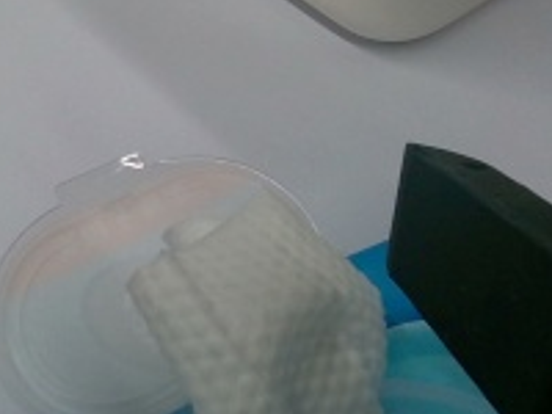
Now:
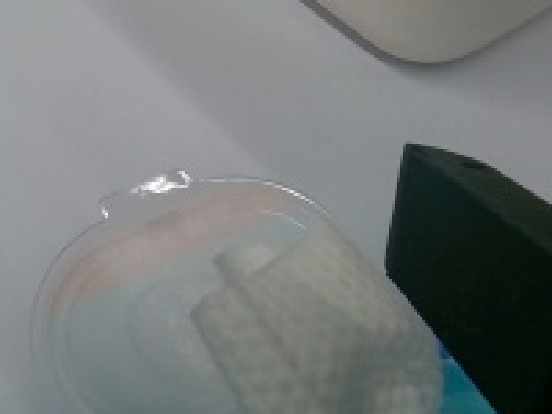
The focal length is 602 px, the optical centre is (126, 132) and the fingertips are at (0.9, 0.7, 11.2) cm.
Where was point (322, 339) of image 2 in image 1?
[254, 304]
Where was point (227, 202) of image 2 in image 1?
[184, 182]
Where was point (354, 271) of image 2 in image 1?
[294, 239]
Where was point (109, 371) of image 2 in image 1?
[63, 352]
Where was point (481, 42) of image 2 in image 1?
[449, 18]
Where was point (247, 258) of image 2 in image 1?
[191, 231]
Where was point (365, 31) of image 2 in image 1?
[334, 14]
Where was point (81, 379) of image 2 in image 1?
[35, 361]
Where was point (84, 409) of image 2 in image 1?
[38, 391]
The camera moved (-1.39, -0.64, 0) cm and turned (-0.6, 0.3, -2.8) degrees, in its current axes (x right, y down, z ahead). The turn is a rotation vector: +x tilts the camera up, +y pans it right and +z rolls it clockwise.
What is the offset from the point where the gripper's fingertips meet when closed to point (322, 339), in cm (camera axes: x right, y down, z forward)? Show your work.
Same point in image 1: (254, 304)
Lens distortion: small
Without the rotation = (254, 304) rotated by (0.6, -0.3, 2.8) degrees = (242, 303)
Disparity in x = 242 − 322 = -80 px
Pixels from centre = 242 − 126 = 116 px
Depth = (focal length × move right − pixels from centre × move ahead) ÷ disparity = (602 × (-1.39) − 116 × 0) ÷ (-80) = (-836.78 − 0) ÷ (-80) = -836.78 ÷ (-80) = 10.5 cm
Right of the camera = (x − centre x) × depth ÷ focal length = (322 − 126) × 10.5 ÷ 602 = 3.4 cm
Down from the camera = (y − centre y) × depth ÷ focal length = (339 − 132) × 10.5 ÷ 602 = 3.6 cm
Offset = (right, down, depth) − fingertips = (3.4, 3.6, 10.5) − (0.9, 0.7, 11.2) = (2.5, 2.9, -0.7) cm
Between the fingers? no
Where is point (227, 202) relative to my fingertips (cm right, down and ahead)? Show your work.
Same point in image 1: (184, 182)
Lens distortion: small
Without the rotation = (184, 182) rotated by (0.6, -0.3, 2.8) degrees = (178, 178)
Disparity in x = 178 − 227 = -49 px
Pixels from centre = 178 − 126 = 52 px
Depth = (focal length × move right − pixels from centre × move ahead) ÷ disparity = (602 × (-1.39) − 52 × 0) ÷ (-49) = (-836.78 − 0) ÷ (-49) = -836.78 ÷ (-49) = 17.1 cm
Right of the camera = (x − centre x) × depth ÷ focal length = (227 − 126) × 17.1 ÷ 602 = 2.9 cm
Down from the camera = (y − centre y) × depth ÷ focal length = (202 − 132) × 17.1 ÷ 602 = 2.0 cm
Offset = (right, down, depth) − fingertips = (2.9, 2.0, 17.1) − (0.9, 0.7, 11.2) = (2.0, 1.3, 5.9) cm
Between the fingers? no
